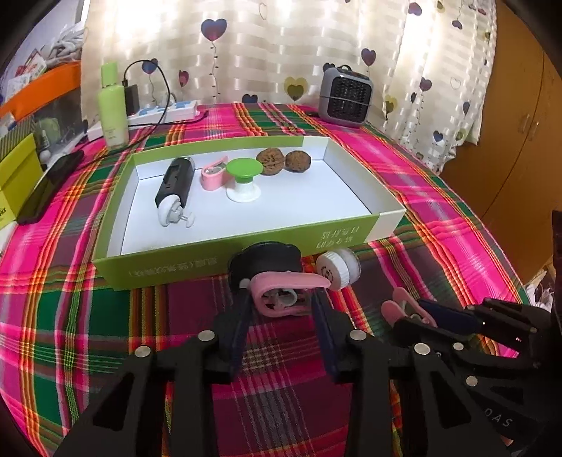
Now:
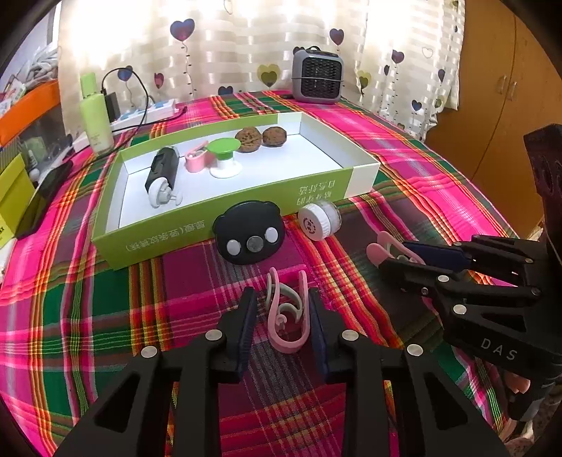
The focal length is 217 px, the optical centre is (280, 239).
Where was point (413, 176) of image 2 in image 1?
[433, 220]
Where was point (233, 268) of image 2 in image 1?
hidden
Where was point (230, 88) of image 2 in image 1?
[255, 97]
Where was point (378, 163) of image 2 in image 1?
[403, 209]
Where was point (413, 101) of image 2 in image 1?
[436, 131]
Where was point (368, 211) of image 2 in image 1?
[386, 259]
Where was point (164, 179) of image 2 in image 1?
[176, 198]
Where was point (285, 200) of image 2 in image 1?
[306, 244]
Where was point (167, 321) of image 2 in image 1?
hidden
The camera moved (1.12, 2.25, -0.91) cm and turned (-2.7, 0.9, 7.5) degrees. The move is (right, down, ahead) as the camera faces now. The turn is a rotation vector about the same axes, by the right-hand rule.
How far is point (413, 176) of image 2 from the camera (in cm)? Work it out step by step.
Match in image 1: (433, 220)
Lens distortion: too large to triangulate
Estimated depth ≈ 23.6 cm
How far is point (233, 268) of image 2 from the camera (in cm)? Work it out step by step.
Match in image 1: hidden, so can't triangulate
Estimated depth ≈ 14.0 cm
